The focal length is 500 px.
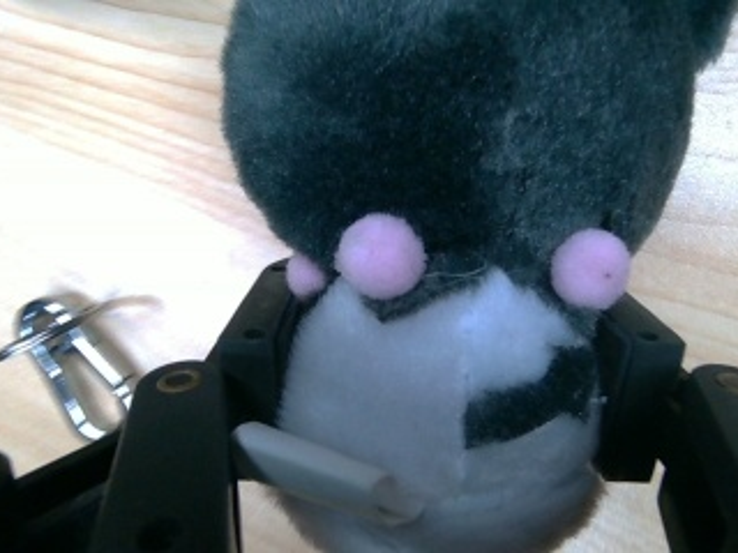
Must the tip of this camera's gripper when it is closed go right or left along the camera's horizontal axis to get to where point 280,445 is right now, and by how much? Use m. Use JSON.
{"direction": "left", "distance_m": 0.025}

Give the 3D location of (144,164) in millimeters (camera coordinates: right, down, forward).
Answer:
(-64, -32, 144)

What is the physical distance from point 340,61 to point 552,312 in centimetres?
4.6

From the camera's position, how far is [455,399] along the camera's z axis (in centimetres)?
6.9

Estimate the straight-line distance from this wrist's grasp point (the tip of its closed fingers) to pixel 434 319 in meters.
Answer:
0.042

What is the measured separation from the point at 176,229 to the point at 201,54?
0.049 meters

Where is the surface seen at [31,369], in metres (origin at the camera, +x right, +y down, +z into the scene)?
(-0.103, 0.029, 0.155)

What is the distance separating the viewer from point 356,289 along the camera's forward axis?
7.2 centimetres

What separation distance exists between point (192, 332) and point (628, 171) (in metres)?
0.122

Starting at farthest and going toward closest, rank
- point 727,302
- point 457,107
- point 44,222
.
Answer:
point 44,222, point 727,302, point 457,107

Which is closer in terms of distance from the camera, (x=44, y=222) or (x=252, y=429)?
(x=252, y=429)

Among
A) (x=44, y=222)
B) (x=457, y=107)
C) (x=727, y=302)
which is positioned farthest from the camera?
(x=44, y=222)

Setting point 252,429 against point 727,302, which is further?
point 727,302

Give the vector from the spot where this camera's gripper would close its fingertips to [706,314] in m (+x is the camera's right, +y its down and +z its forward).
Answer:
(0.077, 0.002, 0.017)

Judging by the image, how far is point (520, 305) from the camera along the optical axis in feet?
0.233

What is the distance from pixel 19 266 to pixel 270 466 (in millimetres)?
128

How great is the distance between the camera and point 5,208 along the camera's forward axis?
5.94 inches

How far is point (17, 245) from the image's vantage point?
152 millimetres

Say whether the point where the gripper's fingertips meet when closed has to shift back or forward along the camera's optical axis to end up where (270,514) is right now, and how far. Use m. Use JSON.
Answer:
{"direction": "forward", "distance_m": 0.039}

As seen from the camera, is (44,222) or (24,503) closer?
(24,503)

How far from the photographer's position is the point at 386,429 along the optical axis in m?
0.071

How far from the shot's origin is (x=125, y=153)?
5.69 inches

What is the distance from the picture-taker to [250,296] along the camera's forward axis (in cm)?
9.1

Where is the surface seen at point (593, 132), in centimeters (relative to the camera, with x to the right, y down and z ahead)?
(2.9, -1.9, 6.4)

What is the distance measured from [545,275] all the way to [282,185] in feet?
0.131

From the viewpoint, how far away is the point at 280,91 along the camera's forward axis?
6.7 centimetres

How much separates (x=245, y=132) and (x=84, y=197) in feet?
0.330
